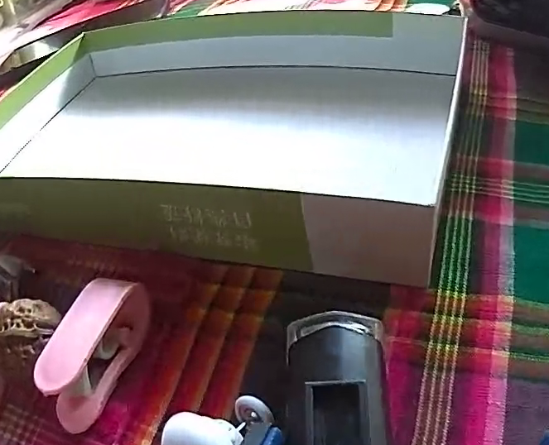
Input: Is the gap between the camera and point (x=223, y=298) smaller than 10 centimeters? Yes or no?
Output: No
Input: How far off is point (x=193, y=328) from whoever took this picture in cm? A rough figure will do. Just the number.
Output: 16
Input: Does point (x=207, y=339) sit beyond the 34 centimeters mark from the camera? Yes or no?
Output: No
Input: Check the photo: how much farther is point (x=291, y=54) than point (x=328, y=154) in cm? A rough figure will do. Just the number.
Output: 6
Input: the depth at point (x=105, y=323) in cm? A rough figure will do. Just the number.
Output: 14
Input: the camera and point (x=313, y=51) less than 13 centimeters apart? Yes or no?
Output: No
